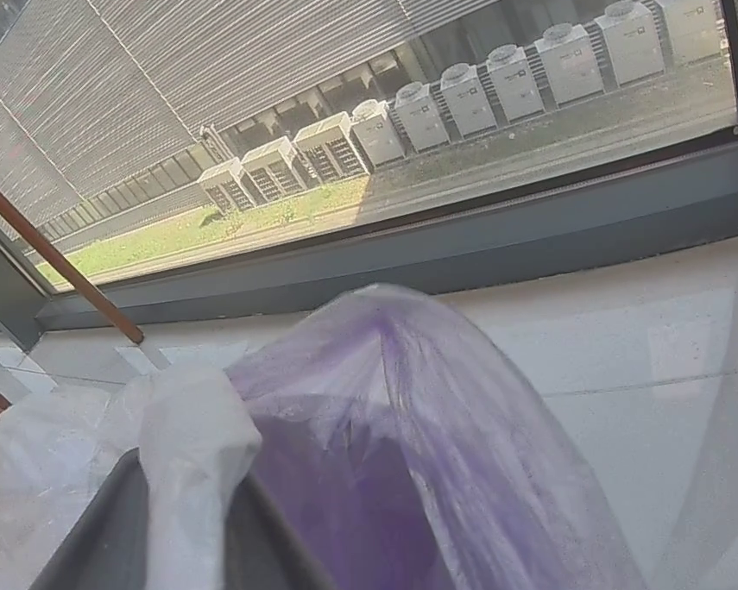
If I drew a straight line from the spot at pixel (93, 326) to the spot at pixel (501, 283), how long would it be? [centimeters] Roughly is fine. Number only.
81
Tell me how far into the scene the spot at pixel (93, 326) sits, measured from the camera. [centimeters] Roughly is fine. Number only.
85
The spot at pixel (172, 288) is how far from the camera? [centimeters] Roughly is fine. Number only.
72
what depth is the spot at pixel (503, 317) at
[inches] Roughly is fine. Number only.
19
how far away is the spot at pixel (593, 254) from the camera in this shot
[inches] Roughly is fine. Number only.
18
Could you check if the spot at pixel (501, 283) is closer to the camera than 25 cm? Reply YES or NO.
NO
